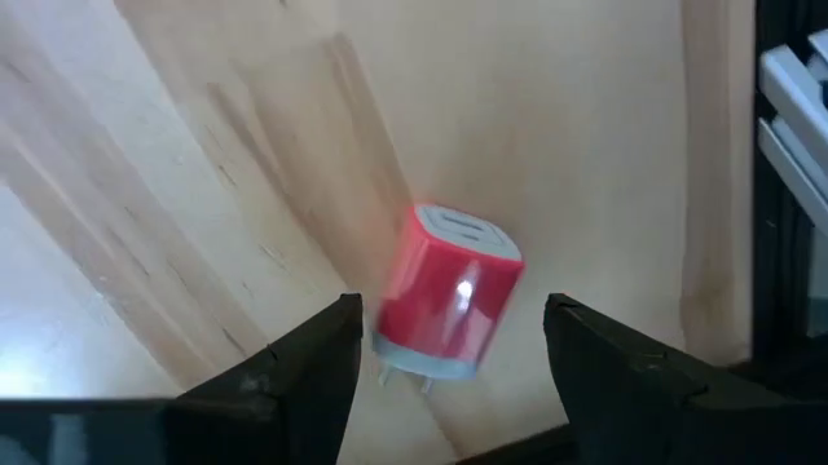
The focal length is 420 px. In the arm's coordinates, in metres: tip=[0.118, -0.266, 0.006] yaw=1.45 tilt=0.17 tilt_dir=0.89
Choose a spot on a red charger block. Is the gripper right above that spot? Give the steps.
Red charger block: pixel (450, 308)
Going straight down, the gripper lands at: (456, 309)
Gap right in the picture ≈ -0.004 m
Gap up in the picture ≈ 0.008 m
Picture right, in the arm's axes = (cos(yaw), sin(yaw)) = (cos(1.45), sin(1.45)) = (0.121, 0.993)
Picture up, in the arm's axes = (-sin(yaw), cos(yaw)) = (-0.993, 0.121)
Move = gap right × picture right + gap up × picture up = -0.004 × (0.121, 0.993) + 0.008 × (-0.993, 0.121) = (-0.008, -0.003) m
Target = tip + move = (0.118, -0.266) + (-0.008, -0.003) = (0.110, -0.269) m
Length of the move = √((-0.008)² + (-0.003)²) = 0.009 m
Lined up (within 0.02 m)? 0.009 < 0.02, so yes
